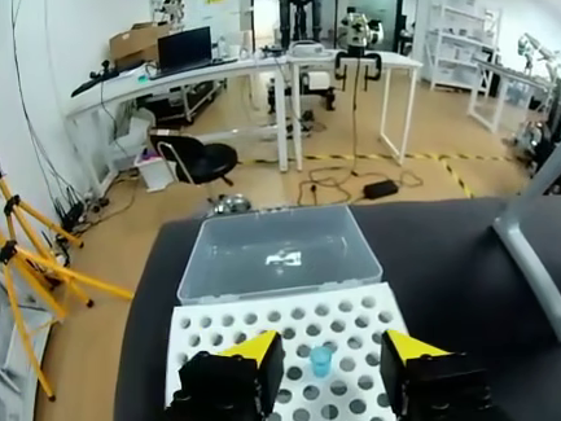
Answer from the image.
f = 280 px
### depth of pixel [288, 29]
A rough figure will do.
2.37 meters

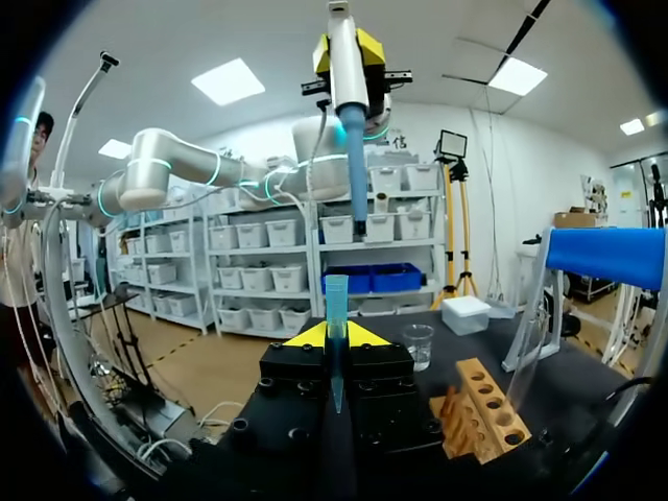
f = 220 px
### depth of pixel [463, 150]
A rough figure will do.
1.53 meters

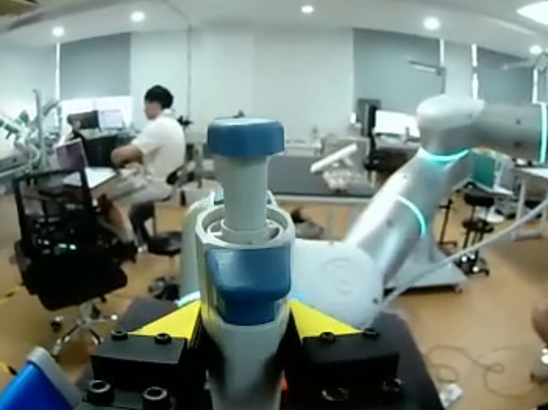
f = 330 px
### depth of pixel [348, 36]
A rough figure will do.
4.74 meters

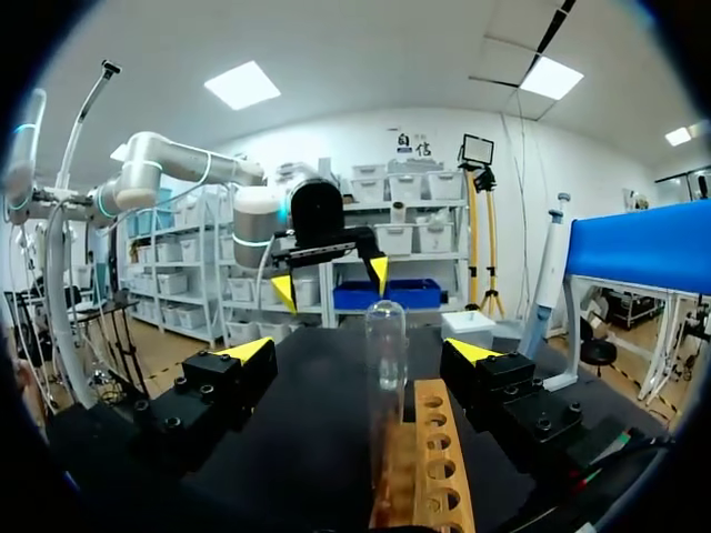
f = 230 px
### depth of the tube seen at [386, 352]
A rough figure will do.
0.11 meters

